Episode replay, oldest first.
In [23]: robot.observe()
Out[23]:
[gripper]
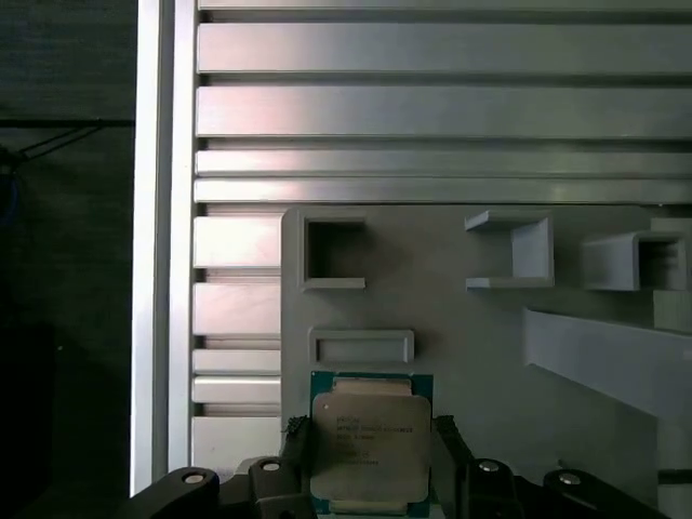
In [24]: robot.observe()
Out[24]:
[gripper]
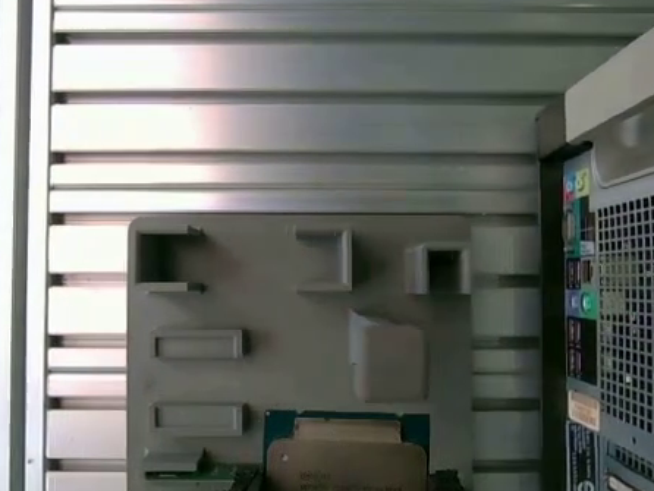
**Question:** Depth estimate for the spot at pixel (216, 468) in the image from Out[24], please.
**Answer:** 354 millimeters

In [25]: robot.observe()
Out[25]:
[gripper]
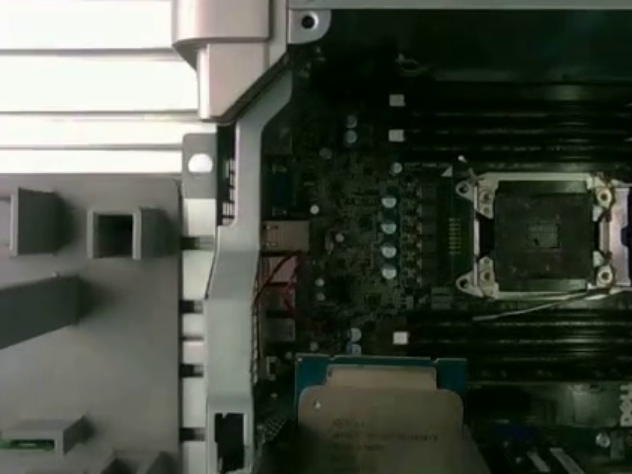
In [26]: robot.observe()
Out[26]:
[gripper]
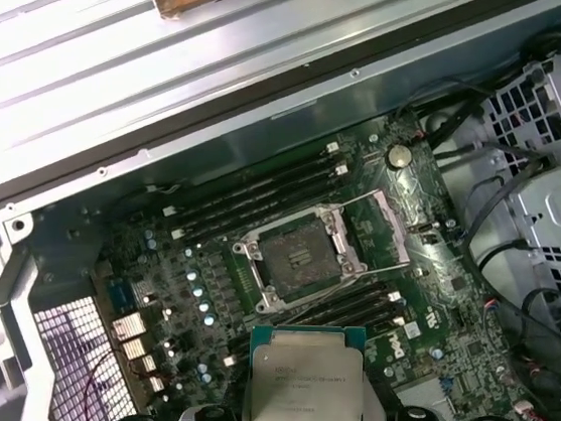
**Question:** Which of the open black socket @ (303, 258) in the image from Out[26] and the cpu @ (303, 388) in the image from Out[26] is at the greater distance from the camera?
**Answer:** the open black socket

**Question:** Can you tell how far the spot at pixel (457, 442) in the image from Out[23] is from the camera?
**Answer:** 134 millimeters

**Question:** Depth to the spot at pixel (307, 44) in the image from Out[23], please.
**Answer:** 261 millimeters

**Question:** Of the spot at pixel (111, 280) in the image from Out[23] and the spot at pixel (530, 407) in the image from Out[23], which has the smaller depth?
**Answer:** the spot at pixel (530, 407) in the image from Out[23]

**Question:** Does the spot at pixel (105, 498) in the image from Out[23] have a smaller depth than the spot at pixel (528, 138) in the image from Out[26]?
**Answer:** no

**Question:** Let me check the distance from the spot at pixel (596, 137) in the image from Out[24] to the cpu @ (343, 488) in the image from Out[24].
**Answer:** 248 millimeters

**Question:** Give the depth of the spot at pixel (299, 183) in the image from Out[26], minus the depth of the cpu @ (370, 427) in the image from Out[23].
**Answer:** 197 millimeters

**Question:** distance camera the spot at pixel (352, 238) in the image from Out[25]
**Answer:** 353 millimeters

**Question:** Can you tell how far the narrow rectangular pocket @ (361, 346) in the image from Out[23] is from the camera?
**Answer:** 237 millimeters

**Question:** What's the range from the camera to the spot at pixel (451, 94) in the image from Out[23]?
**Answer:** 259 millimeters

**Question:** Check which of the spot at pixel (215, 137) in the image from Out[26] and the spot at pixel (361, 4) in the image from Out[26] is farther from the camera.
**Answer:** the spot at pixel (361, 4) in the image from Out[26]

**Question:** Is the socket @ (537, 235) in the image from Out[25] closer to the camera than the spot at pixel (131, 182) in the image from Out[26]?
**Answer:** no

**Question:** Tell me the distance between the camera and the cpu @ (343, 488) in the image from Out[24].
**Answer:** 150 millimeters

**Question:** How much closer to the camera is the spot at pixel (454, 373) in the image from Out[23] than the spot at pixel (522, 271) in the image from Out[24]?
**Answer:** 131 millimeters

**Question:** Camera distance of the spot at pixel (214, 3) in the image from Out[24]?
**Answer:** 385 millimeters

